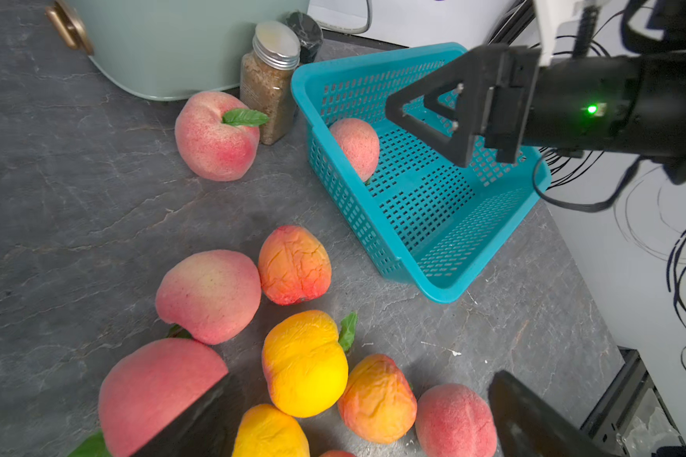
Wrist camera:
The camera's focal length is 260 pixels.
Determine the vertical component, in the gripper camera image, of the jar at <271, 62>'s offset from the gripper's pointing line.
[a] 11.3 centimetres down
[b] 11.3 centimetres up
b
Determine the vertical component, in the gripper camera image, of the pink peach at <154, 383>'s offset from the gripper's pointing line.
[a] 6.4 centimetres down
[b] 6.4 centimetres up
a
What lateral correction lines the TCP up with the jar at <271, 62>?
[a] 8.8 centimetres to the left
[b] 8.8 centimetres to the right
a
Does the end effector need a leftward or rightward shift to align with the basket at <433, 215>?
[a] left
[b] right
b
Measured only along the gripper's pointing direction, how far away from the fingertips is the pink-red peach at <208, 295>?
[a] 14.4 centimetres
[b] 22.8 centimetres
[c] 36.2 centimetres
[d] 9.1 centimetres
d
Left of the end effector or right of it, where's the pink peach at <154, 383>?
[a] left
[b] right
a
